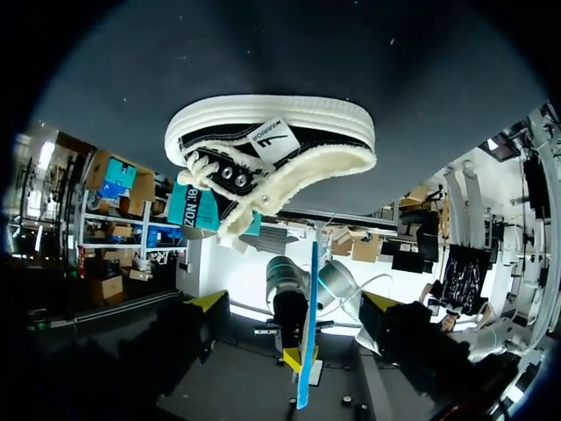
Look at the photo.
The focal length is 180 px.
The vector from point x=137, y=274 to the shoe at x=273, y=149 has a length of 130.4 inches.
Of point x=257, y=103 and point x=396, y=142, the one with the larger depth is point x=396, y=142.
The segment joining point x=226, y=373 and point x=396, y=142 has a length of 143.6 inches.
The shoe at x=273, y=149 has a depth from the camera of 5.7 inches.
